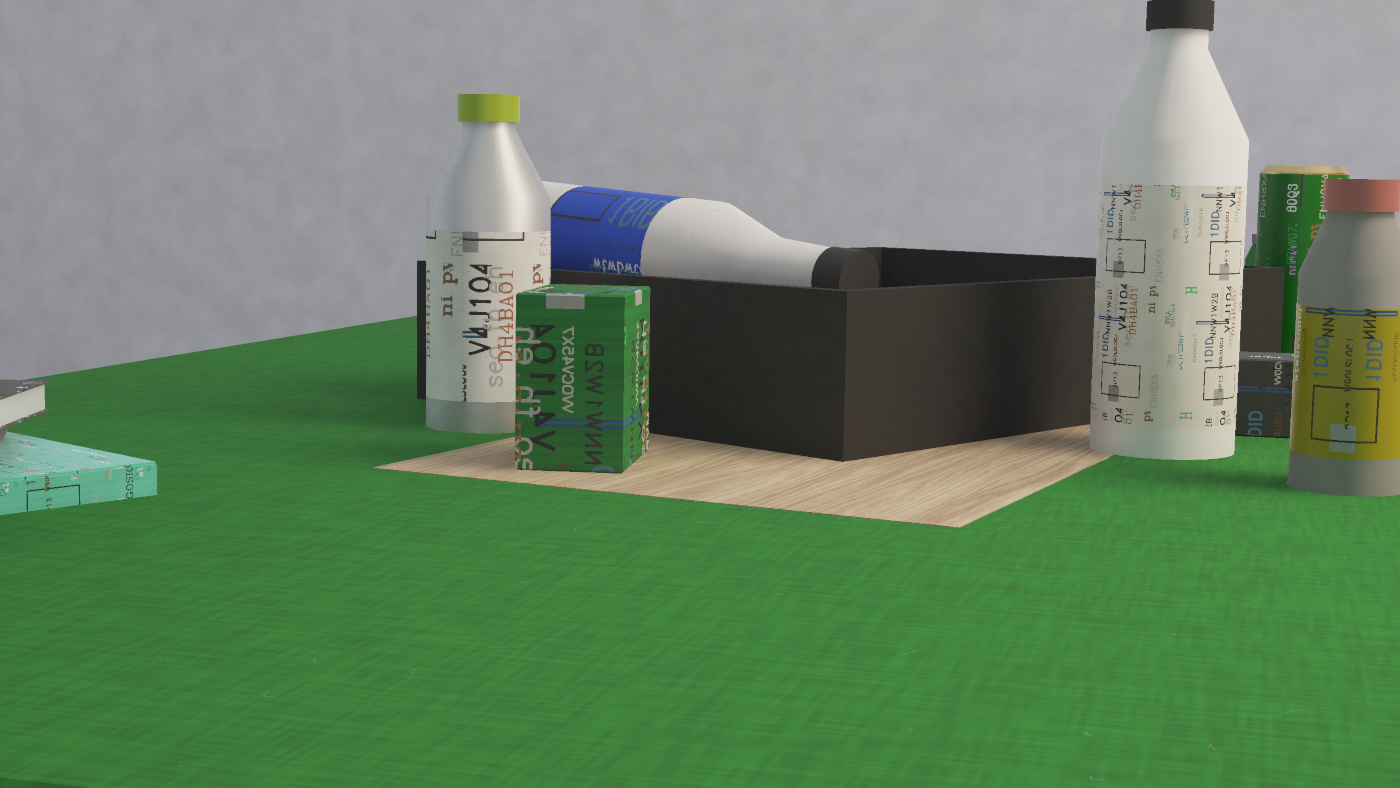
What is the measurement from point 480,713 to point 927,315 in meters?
0.47

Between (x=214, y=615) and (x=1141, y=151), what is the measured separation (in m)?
0.49

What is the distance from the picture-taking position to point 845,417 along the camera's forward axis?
85.8cm

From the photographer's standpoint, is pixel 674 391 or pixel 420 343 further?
pixel 420 343

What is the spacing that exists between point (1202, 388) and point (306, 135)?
3.16 metres

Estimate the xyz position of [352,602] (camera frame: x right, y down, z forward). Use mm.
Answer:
(-102, 61, 572)

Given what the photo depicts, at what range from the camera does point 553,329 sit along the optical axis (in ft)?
2.67

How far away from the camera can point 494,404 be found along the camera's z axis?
93.3 cm

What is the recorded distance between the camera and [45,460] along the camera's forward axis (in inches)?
29.40

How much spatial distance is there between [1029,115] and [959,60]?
6.09 inches

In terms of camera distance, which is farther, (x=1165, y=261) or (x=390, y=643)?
(x=1165, y=261)

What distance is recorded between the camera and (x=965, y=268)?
1.28 m

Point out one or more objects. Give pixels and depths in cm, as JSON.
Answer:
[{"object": "bottle", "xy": [1170, 252], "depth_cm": 87.2}]

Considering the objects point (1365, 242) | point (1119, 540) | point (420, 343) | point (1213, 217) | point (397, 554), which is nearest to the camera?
point (397, 554)

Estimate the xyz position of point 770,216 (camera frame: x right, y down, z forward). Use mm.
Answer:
(126, -317, 3496)

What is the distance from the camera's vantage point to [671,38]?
3.53 meters

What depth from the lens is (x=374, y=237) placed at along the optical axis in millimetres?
3802

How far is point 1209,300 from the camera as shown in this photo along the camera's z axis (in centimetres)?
87.6
